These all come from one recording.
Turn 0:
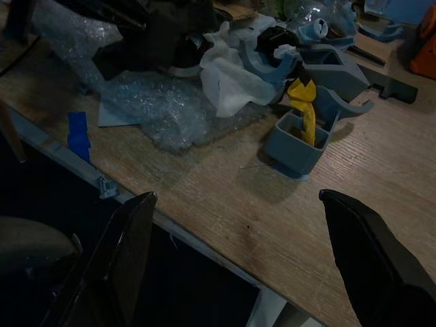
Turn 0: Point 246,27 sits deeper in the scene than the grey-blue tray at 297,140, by 0.046 m.
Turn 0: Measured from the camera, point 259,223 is 0.227 m away.
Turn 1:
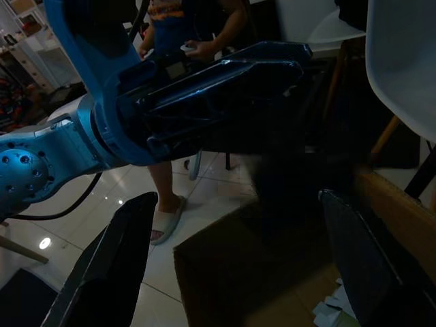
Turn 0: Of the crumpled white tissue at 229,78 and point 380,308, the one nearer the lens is point 380,308.
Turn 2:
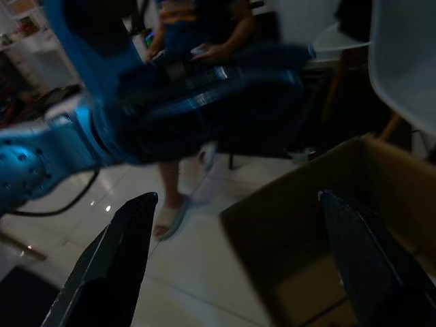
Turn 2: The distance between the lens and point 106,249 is 0.073 m.
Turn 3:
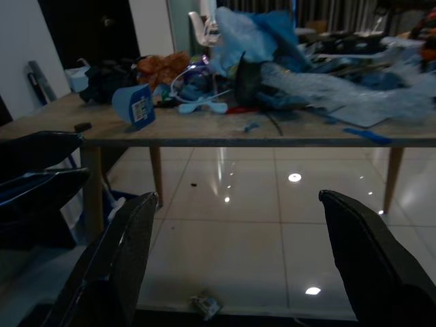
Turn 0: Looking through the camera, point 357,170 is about 0.270 m away.
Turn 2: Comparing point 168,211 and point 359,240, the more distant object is point 168,211.
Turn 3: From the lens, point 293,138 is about 0.526 m away.
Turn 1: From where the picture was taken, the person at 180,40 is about 1.004 m away.
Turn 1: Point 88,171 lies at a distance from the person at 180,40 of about 0.930 m.
